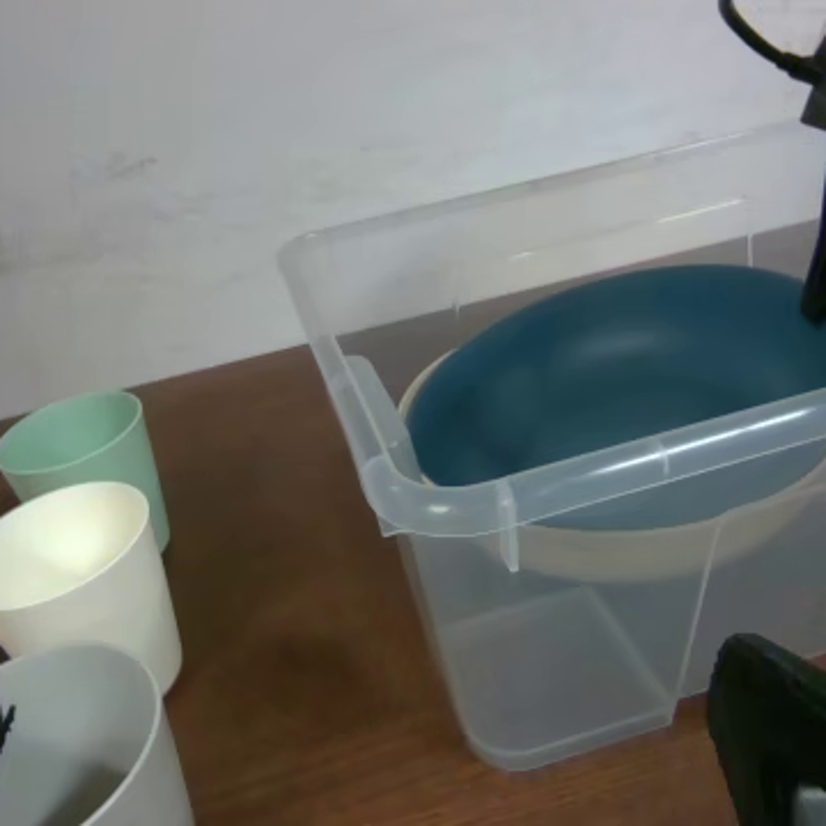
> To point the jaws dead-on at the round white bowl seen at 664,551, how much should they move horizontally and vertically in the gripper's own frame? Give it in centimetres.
8.9 cm right, 6.0 cm down
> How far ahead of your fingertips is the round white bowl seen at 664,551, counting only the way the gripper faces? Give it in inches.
4.3 in
